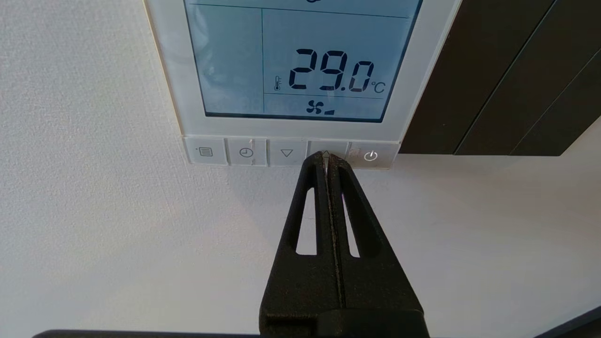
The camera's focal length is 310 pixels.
If I'm looking through this camera, how far away is the spot at (487, 153)? Reply in plain English. It's about 13.6 cm away.
Which is nearest the camera out of the spot at (375, 211) and the spot at (455, 84)? Reply in plain English. Going with the spot at (455, 84).
Please estimate how far the up-arrow button seen at (327, 146) lies from the spot at (134, 124). Reply in plain English. Just about 8.0 cm.
So how far away from us is the up-arrow button seen at (327, 146) in this picture? Reply in plain English. Maybe 11.3 cm.
Say how far the power button seen at (371, 156) is from the spot at (580, 88). Reply in plain English. Around 8.1 cm.
The spot at (128, 319) closer than the power button seen at (371, 156)? no
Distance of the spot at (375, 211) relative to the spot at (487, 153)? Reply in plain English. I get 6.4 cm.
how far away is the spot at (512, 226) from the camera in this shot
Reply in plain English. It's 19.9 cm away.
